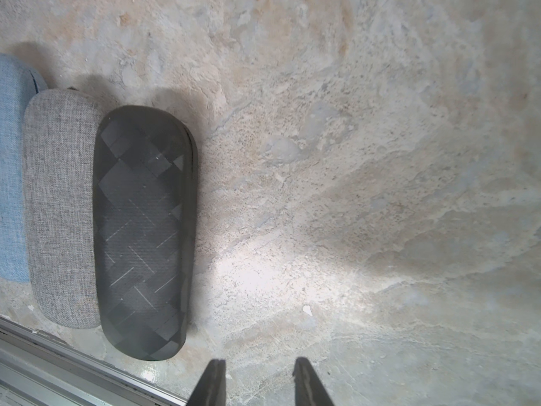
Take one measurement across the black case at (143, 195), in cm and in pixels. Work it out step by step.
Real span ≈ 15.5 cm
Opposite edges: (140, 359), (146, 107)
Span in the image = √((146 − 140)² + (359 − 107)²) = 252 px
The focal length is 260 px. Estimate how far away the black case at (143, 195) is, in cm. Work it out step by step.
Depth = focal length × real span / span in the image = 260 × 15.5 / 252 = 16.0 cm
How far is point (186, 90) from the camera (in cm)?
16.9
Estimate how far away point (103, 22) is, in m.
0.18
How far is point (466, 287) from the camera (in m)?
0.14
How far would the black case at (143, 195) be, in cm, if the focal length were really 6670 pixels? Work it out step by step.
Depth = focal length × real span / span in the image = 6670 × 15.5 / 252 = 410.3 cm
